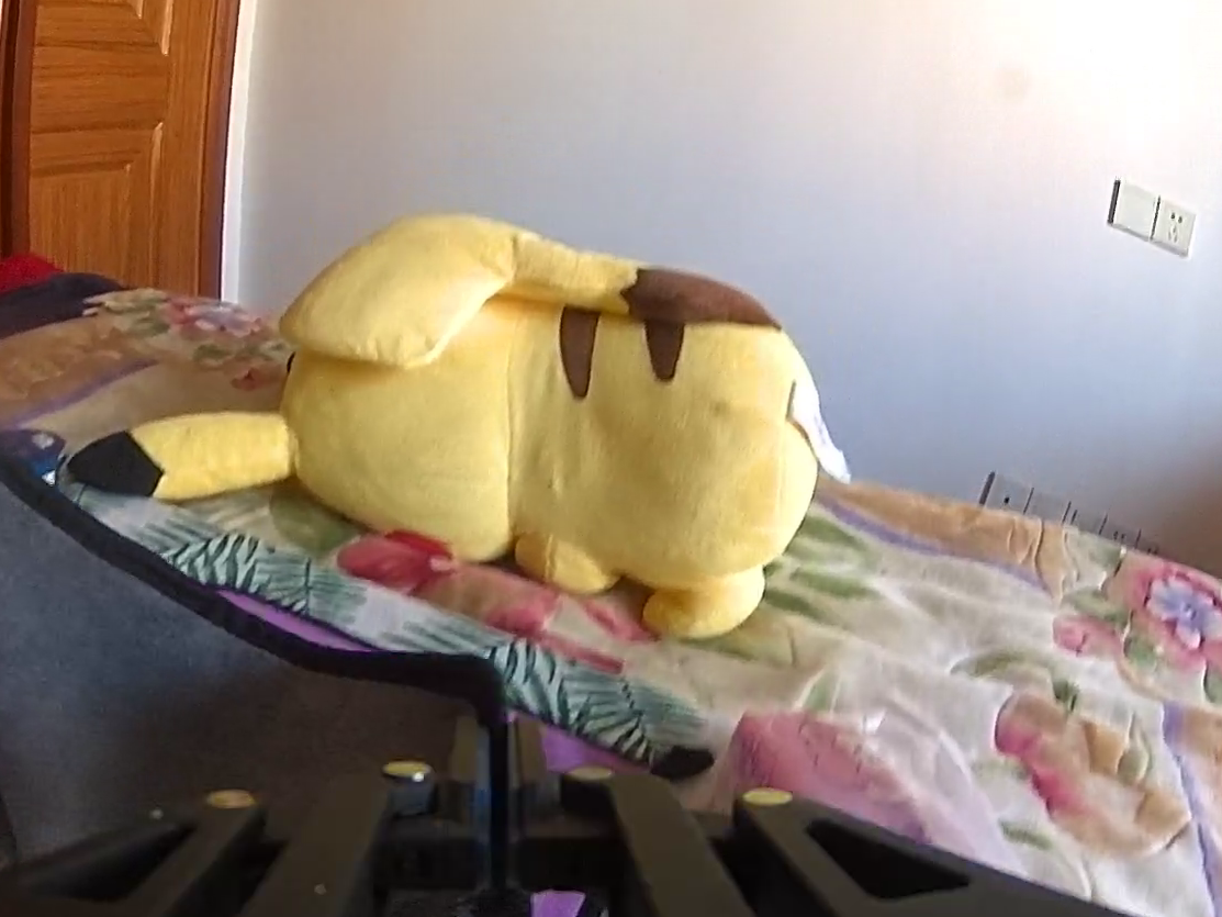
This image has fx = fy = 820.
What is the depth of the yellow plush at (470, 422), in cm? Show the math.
Real size ≈ 21.5 cm
Edge pixels: (440, 540), (521, 230)
Size in pixels = √((521 − 440)² + (540 − 230)²) = 320 px
Depth = focal length × real size / size in pixels = 820 × 21.5 / 320 = 55.1 cm
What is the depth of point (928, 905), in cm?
6.0
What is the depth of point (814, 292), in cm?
131.8
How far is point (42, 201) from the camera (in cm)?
126.9
